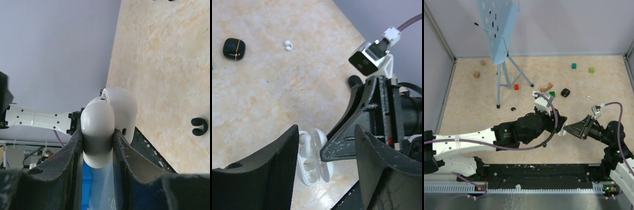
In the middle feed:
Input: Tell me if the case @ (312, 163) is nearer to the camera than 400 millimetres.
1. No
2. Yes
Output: 2
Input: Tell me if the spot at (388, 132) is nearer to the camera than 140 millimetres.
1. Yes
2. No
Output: 2
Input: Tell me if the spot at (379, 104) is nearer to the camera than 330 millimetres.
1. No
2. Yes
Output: 2
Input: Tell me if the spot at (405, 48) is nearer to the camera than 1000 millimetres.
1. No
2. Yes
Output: 2
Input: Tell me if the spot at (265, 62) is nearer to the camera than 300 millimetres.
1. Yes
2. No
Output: 2
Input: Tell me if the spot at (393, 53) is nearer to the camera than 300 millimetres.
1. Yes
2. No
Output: 2
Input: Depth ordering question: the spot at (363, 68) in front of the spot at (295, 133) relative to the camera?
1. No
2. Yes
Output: 1
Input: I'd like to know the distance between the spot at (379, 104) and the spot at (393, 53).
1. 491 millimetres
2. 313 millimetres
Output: 1
